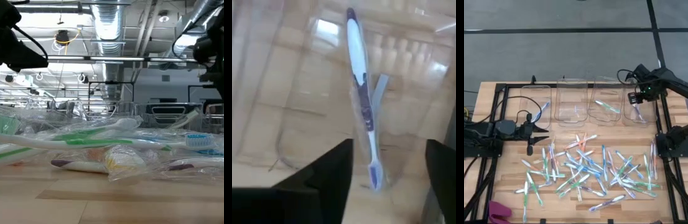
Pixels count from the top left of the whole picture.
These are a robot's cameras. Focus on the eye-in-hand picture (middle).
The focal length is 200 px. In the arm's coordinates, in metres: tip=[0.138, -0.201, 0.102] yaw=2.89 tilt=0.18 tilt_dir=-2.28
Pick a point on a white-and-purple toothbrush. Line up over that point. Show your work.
White-and-purple toothbrush: pixel (361, 93)
Going straight down, the gripper lands at: (373, 110)
Gap right in the image ≈ -0.013 m
Gap up in the image ≈ 0.018 m
Image right, in the arm's axes = (cos(yaw), sin(yaw)) = (cos(2.89), sin(2.89)) = (-0.969, 0.249)
Image up, in the arm's axes = (-sin(yaw), cos(yaw)) = (-0.249, -0.969)
Move = gap right × image right + gap up × image up = -0.013 × (-0.969, 0.249) + 0.018 × (-0.249, -0.969) = (0.008, -0.021) m
New position = tip + move = (0.138, -0.201) + (0.008, -0.021) = (0.146, -0.222) m
Distance to move = √(0.008² + (-0.021)²) = 0.022 m
Lined up before moving (within 0.02 m)? 0.022 ≥ 0.02, so no
